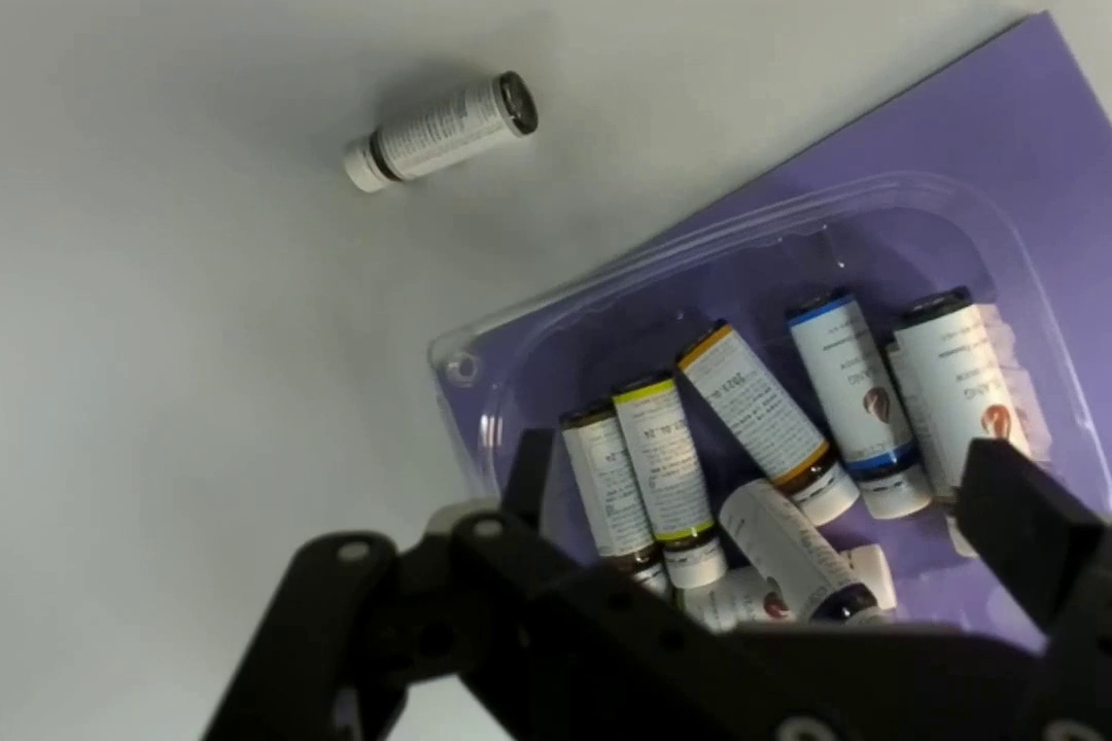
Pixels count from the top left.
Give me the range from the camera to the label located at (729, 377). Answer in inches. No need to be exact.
10
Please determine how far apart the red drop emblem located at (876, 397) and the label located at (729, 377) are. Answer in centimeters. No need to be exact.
5
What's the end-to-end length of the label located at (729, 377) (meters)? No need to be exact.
0.06
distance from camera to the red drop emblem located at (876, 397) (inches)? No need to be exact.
10
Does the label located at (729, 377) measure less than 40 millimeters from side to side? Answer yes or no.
yes
